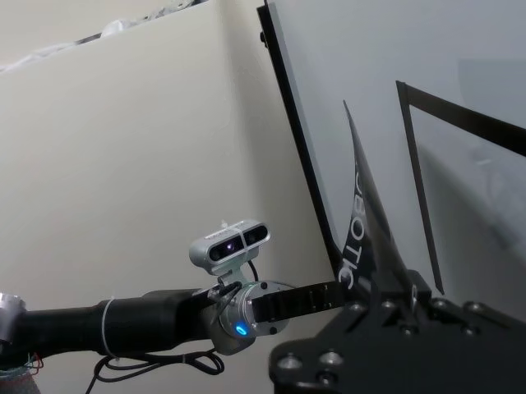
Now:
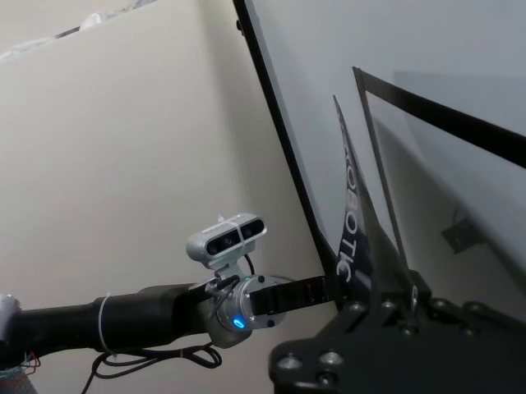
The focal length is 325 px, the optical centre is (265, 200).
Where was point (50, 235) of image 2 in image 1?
[60, 234]
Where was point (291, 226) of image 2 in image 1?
[301, 235]
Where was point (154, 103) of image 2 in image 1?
[171, 107]
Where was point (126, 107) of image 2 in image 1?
[143, 110]
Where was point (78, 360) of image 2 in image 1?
[82, 362]
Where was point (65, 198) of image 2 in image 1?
[77, 197]
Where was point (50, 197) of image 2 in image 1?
[63, 196]
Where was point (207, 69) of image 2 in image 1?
[226, 76]
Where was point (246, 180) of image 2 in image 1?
[260, 188]
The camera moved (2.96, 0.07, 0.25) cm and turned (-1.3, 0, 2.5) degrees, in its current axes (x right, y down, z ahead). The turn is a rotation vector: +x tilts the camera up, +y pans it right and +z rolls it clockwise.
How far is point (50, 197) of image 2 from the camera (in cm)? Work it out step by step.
Same point in image 1: (63, 196)
Lens distortion: small
With the camera's turn undone = (63, 196) rotated by (1.3, 0, -2.5) degrees = (63, 197)
Parallax in x = 63 − 50 = 13 px
Pixels from centre = 63 − 265 = -202 px
Depth = (focal length × move right − pixels from centre × move ahead) / parallax = (325 × 2.96 − (-202) × 0.25) / 13 = (962 − (-50.5)) / 13 = 1012.5 / 13 = 77.9 cm
